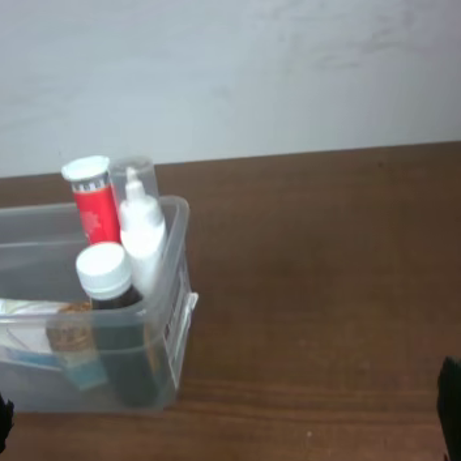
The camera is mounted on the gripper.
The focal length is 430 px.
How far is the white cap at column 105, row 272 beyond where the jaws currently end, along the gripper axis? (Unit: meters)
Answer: 0.162 m.
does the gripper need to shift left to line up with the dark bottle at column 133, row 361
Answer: Yes.
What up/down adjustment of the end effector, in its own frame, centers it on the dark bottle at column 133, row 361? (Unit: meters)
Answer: Down by 0.112 m.
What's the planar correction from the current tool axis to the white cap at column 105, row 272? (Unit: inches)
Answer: Left by 2.4 in, down by 2.5 in.
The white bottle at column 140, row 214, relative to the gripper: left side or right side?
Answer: Left.
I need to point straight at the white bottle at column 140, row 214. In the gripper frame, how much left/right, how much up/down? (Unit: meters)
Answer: Left by 0.043 m, down by 0.037 m.
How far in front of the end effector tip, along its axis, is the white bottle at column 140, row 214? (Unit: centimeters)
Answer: 19.5 cm.
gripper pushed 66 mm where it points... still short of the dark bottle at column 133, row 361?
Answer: Yes.
